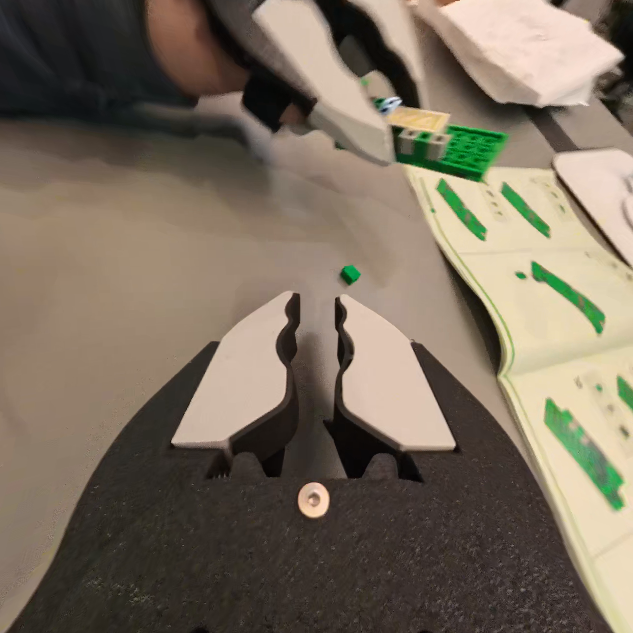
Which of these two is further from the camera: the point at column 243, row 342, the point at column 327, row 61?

the point at column 327, row 61

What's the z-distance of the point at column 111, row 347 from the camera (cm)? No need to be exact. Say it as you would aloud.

thirteen centimetres

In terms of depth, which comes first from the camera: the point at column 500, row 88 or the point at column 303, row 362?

the point at column 303, row 362

